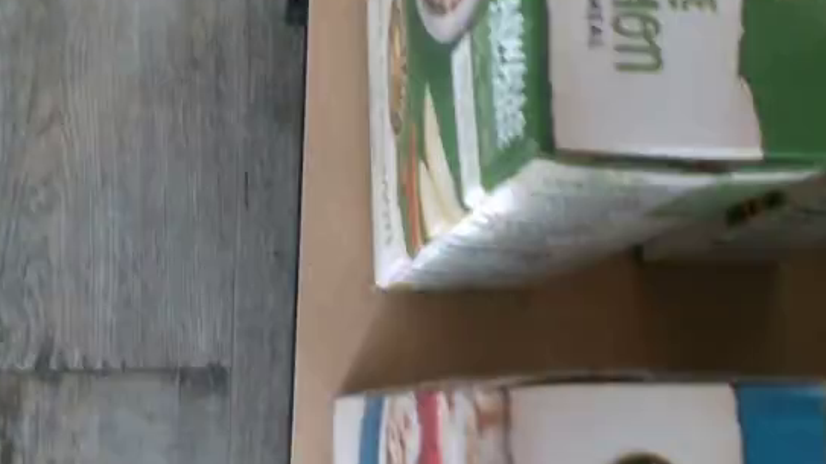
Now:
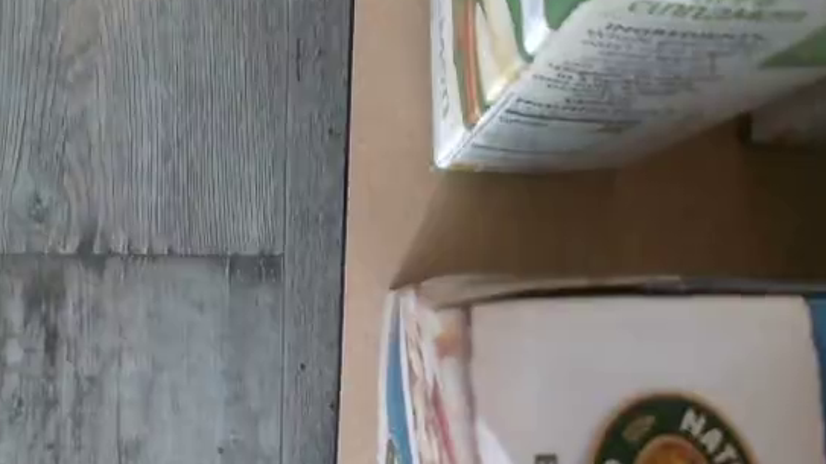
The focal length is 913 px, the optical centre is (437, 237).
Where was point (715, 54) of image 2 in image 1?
[608, 209]
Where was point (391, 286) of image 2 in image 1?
[339, 394]
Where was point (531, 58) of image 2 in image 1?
[469, 210]
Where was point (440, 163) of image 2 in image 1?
[381, 283]
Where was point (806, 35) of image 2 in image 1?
[670, 200]
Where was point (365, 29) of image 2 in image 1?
[314, 168]
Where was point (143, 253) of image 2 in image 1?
[98, 367]
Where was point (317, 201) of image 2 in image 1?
[262, 317]
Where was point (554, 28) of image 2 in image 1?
[488, 193]
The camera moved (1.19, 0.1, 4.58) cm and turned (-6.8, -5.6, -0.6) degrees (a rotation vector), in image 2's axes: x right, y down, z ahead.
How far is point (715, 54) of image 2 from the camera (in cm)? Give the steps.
Match in image 1: (608, 209)
Lens distortion: small
Without the rotation = (608, 209) rotated by (6.8, 5.6, 0.6) degrees = (706, 100)
Disparity in y = 100 - 54 = 46 px
Pixels from centre = 100 - 237 = -137 px
Depth = (focal length * move down - pixels from centre * move ahead) / disparity = (913 * 0.1 - (-137) * 4.58) / 46 = (91.3 - (-627.46)) / 46 = 718.76 / 46 = 15.6 cm
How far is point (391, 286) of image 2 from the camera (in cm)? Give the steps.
Match in image 1: (339, 394)
Lens distortion: small
Without the rotation = (339, 394) rotated by (6.8, 5.6, 0.6) degrees = (428, 283)
Disparity in x = 428 - 391 = 37 px
Pixels from centre = 428 - 437 = -9 px
Depth = (focal length * move right - pixels from centre * move ahead) / disparity = (913 * 1.19 - (-9) * 4.58) / 37 = (1086.47 - (-41.22)) / 37 = 1127.69 / 37 = 30.5 cm
